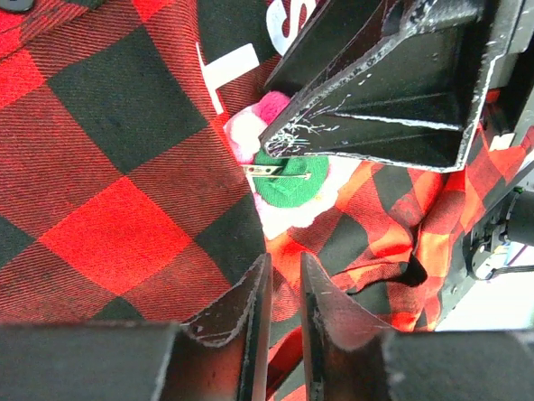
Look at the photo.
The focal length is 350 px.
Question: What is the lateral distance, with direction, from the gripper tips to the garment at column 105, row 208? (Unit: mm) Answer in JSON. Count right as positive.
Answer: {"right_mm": -68}

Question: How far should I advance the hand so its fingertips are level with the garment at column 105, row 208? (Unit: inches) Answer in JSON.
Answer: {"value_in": 0.3}

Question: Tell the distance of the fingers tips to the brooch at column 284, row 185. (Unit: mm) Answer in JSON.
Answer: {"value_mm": 49}

